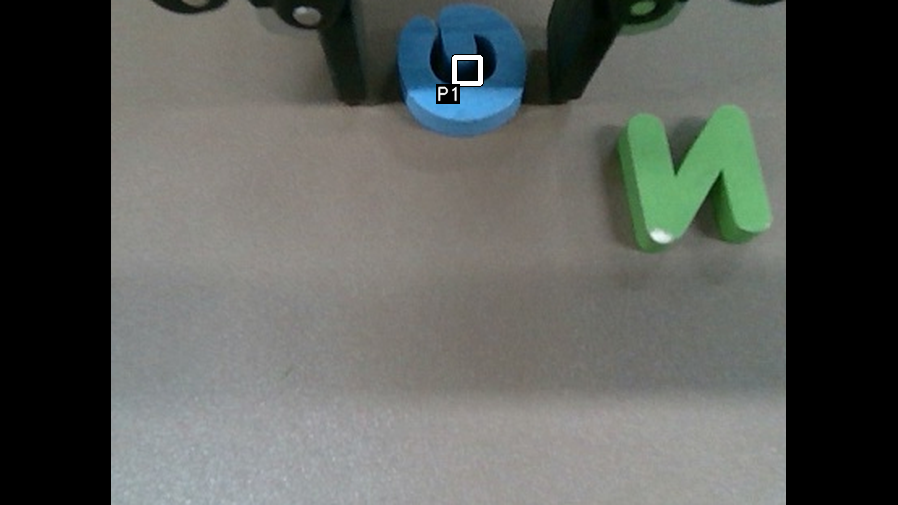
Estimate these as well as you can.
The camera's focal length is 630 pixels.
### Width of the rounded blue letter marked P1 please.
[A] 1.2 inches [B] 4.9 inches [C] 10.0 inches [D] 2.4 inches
[A]

